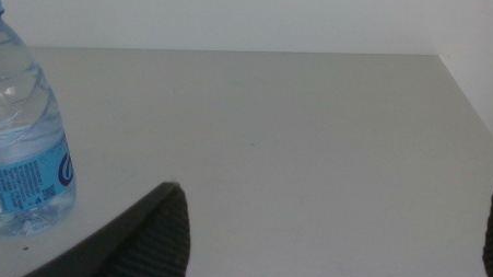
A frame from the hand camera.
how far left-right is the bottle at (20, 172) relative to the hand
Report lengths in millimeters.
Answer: left: 191 millimeters
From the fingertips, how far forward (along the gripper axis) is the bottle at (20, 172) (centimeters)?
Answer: 17.1 centimeters
